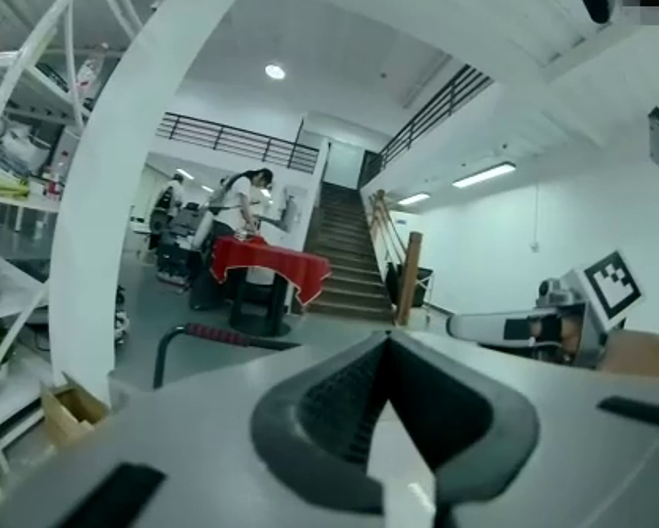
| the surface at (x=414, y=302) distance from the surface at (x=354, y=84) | 6.04 m |
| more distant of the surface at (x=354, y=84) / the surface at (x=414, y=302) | the surface at (x=354, y=84) |
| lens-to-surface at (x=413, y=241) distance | 3.04 m |
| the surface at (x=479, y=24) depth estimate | 0.90 m |
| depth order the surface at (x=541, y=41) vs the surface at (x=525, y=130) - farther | the surface at (x=525, y=130) |
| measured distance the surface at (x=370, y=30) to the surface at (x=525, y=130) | 3.87 m |
